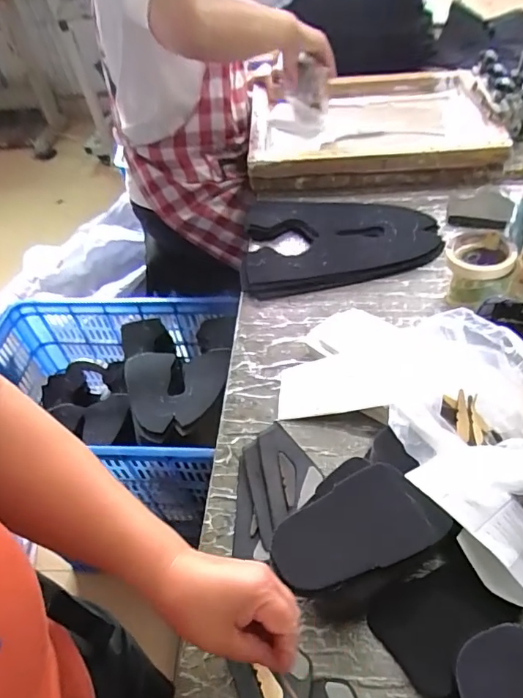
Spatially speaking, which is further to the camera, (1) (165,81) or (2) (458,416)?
(1) (165,81)

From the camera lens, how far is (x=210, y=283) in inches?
50.82

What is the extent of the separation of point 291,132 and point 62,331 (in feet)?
2.232

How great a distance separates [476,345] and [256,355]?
0.970 ft

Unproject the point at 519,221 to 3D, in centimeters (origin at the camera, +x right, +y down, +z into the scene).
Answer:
(37.9, -17.9, 72.9)

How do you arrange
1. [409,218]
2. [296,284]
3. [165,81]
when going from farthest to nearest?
1. [165,81]
2. [409,218]
3. [296,284]

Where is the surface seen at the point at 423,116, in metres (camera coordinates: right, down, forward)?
(0.344, -0.468, 1.097)

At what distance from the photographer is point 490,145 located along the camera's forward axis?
95.3cm

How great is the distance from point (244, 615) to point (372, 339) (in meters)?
0.406

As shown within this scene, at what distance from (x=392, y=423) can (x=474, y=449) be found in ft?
0.283

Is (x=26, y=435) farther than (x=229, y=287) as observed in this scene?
No

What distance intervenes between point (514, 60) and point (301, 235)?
841 millimetres

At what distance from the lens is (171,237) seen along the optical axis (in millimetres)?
1245

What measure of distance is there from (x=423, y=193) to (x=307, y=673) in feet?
2.814

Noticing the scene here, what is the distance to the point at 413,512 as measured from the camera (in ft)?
1.387

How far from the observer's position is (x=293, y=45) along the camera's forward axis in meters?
1.000

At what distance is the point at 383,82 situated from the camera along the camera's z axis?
1209mm

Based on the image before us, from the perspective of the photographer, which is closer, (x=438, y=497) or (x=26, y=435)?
(x=26, y=435)

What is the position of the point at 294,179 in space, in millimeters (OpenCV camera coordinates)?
(69, -313, 1011)

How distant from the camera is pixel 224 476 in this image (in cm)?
55.7

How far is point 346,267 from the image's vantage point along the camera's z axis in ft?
2.631

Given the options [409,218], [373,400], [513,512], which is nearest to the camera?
[513,512]

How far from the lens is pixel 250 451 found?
0.564 metres
